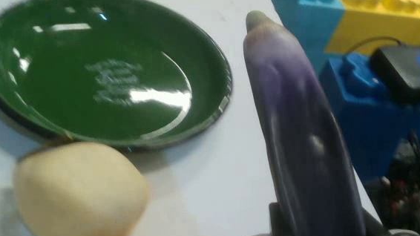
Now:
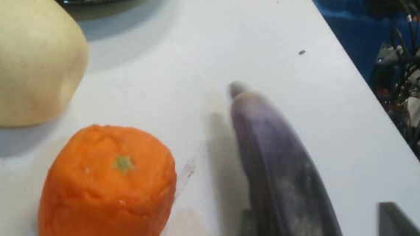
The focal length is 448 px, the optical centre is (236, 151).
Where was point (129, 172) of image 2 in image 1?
out of view
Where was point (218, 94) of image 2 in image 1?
[245, 219]
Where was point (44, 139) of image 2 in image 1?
out of view
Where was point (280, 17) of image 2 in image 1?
hidden
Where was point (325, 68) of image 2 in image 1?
hidden
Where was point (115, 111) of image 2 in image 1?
out of view
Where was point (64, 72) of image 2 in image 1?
[130, 220]
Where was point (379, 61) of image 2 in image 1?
[396, 155]
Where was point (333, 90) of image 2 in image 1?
hidden
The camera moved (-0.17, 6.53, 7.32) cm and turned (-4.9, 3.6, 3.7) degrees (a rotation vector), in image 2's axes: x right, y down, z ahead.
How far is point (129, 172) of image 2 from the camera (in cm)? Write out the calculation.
Match in image 1: out of view, so can't triangulate
Depth by eye ≈ 19.4 cm
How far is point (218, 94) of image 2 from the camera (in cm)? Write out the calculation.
Match in image 1: (245, 219)
Lens distortion: small
With the camera's turn undone = (245, 219) rotated by (4.9, -3.6, -3.7) degrees = (220, 180)
Parallax in y = 180 - 94 = 86 px
Pixels from centre = 180 - 151 = 29 px
Depth = (focal length × move down - pixels from centre × move ahead) / parallax = (448 × 6.53 - 29 × 7.32) / 86 = (2925.44 - 212.28) / 86 = 2713.16 / 86 = 31.5 cm
